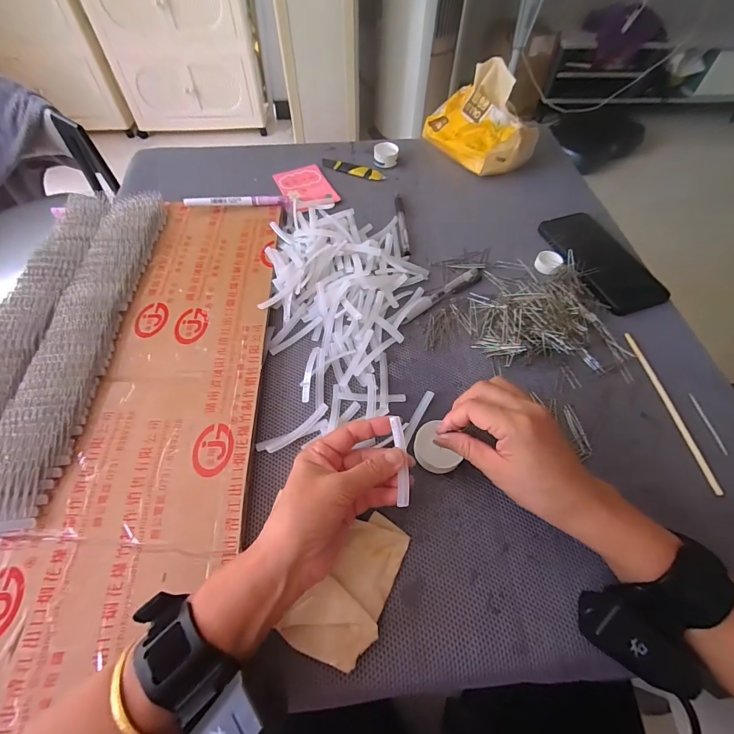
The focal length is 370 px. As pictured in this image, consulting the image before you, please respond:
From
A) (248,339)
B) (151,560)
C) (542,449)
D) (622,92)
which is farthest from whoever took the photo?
(622,92)

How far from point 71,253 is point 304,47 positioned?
97.20 inches

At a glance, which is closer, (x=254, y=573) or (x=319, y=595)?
(x=254, y=573)

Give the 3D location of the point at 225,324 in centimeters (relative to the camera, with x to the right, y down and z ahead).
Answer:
(-15.0, -4.5, 39.0)

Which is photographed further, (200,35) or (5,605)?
(200,35)

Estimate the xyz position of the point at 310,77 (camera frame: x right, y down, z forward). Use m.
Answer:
(-0.349, -1.786, 2.276)

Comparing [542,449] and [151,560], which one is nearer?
[542,449]

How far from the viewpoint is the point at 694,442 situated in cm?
34.1

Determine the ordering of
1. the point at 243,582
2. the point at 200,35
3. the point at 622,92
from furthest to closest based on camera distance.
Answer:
1. the point at 622,92
2. the point at 200,35
3. the point at 243,582

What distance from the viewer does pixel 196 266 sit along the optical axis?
0.437m

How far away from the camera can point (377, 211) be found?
1.646ft

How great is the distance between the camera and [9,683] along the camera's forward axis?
23.9 cm

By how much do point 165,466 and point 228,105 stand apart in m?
2.217

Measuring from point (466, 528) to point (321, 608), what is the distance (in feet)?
0.416

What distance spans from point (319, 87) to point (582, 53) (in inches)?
57.97

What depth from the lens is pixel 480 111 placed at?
1.787 feet

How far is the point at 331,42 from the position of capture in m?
2.146

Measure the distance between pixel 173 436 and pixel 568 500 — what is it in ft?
1.039

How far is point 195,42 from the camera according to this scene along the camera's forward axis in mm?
1720

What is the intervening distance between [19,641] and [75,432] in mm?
149

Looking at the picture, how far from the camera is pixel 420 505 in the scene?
1.012ft

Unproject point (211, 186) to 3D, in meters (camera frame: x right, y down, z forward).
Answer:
(-0.234, -0.270, 0.553)

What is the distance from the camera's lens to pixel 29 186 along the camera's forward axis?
1092mm
